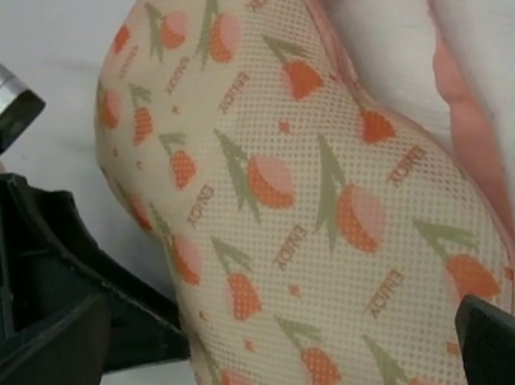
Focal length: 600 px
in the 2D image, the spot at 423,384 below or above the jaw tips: below
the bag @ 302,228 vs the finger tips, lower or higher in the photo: higher
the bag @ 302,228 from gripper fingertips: 4.7 in
